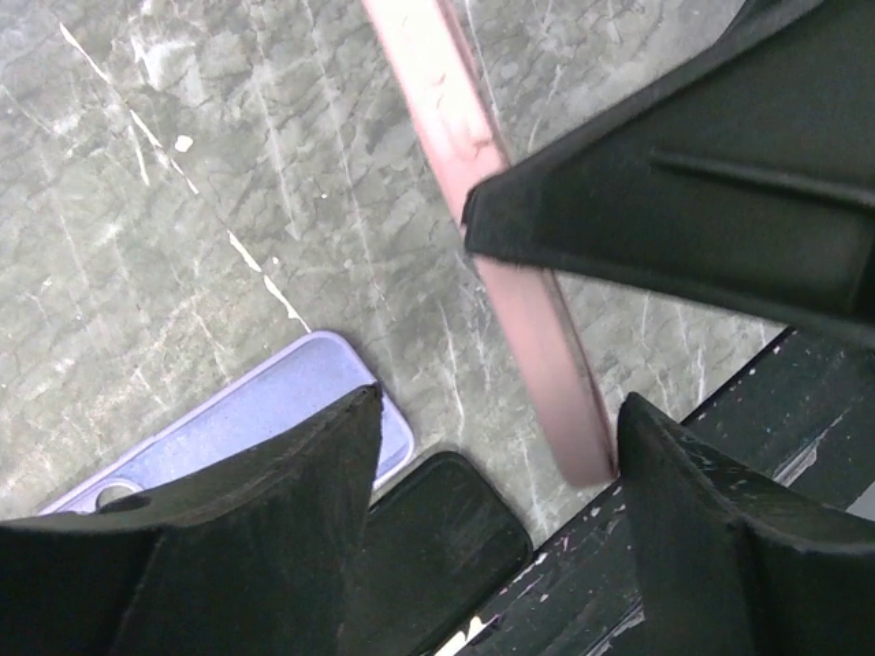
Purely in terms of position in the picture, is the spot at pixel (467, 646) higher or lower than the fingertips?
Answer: Lower.
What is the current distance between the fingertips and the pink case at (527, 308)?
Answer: 0.040 m.
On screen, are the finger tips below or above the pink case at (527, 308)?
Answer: Below.
